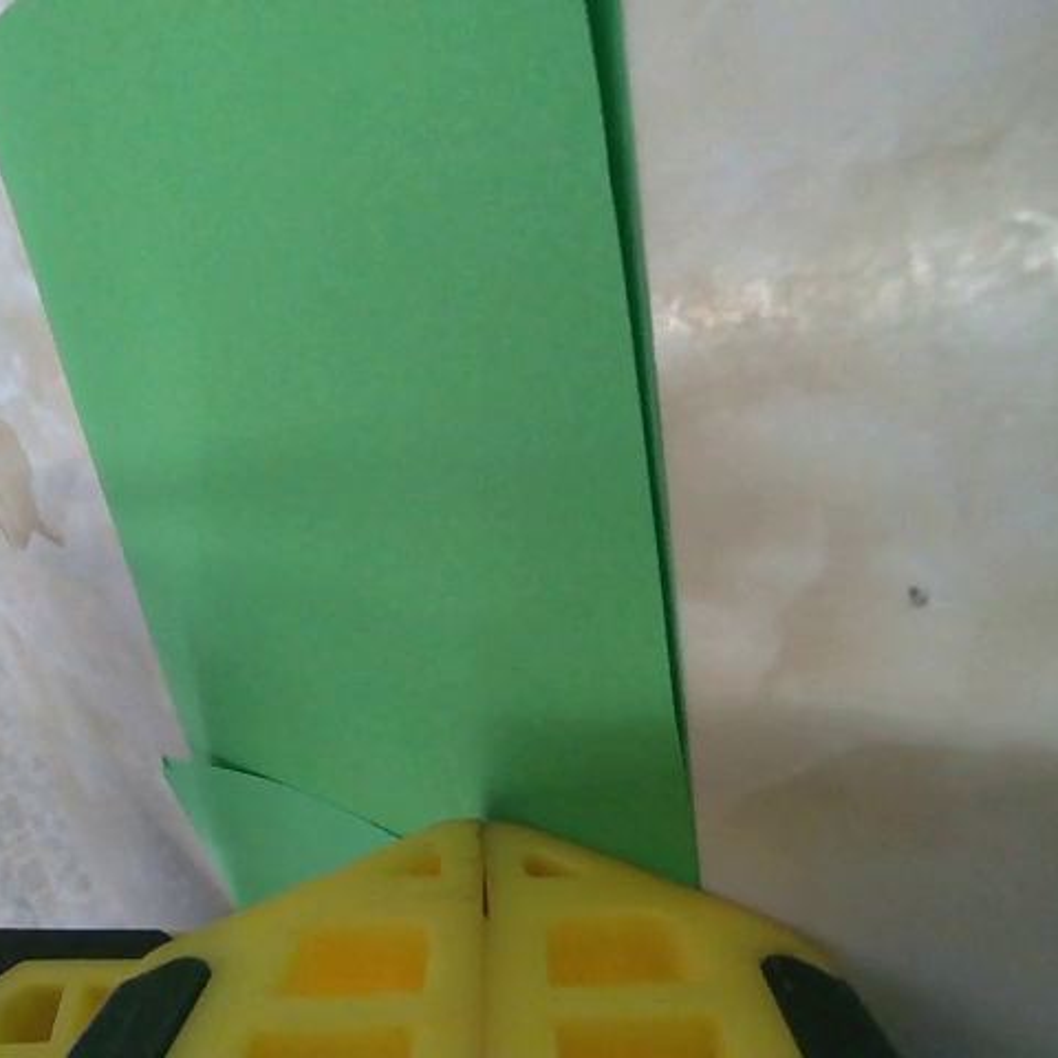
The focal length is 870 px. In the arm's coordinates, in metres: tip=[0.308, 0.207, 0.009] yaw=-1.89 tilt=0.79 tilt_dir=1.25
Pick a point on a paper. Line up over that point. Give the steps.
Paper: pixel (366, 441)
Going straight down, the gripper lands at: (491, 858)
Error right in the picture ~ -0.016 m
Error up in the picture ~ 0.044 m
Picture right, in the arm's axes = (cos(yaw), sin(yaw)) = (cos(-1.89), sin(-1.89)) = (-0.314, -0.949)
Picture up, in the arm's axes = (-sin(yaw), cos(yaw)) = (0.949, -0.314)
Move = error right * picture right + error up * picture up = -0.016 * (-0.314, -0.949) + 0.044 * (0.949, -0.314) = (0.047, 0.001) m
New position = tip + move = (0.308, 0.207) + (0.047, 0.001) = (0.355, 0.208) m
Distance to move = sqrt(0.047**2 + 0.001**2) = 0.047 m
Lined up before the move (within 0.02 m)? 0.047 >= 0.02, so no
